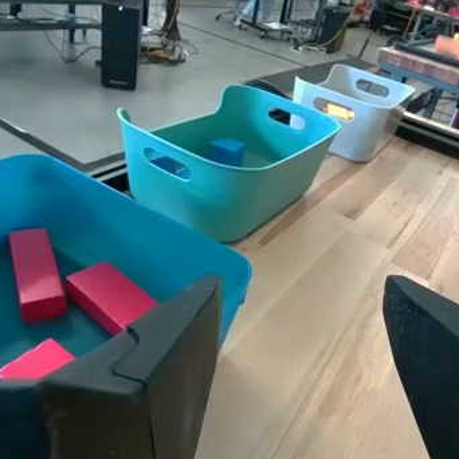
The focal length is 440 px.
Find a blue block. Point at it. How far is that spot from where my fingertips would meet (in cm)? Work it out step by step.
Where the fingertips would meet: pixel (312, 297), depth ≈ 11.0 cm
Blue block: pixel (224, 148), depth ≈ 45.1 cm
Forward = object depth − fingertip depth = 45.1 − 11.0 = 34.1 cm
Right of the fingertips ≈ -5.9 cm
Down from the fingertips ≈ -9.5 cm
Distance = √(forward² + right² + down²) = √(34.1² + (-5.9)² + (-9.5)²) = 35.9 cm
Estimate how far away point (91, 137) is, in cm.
240.7
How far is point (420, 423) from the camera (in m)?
0.09
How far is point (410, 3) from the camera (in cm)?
443.9
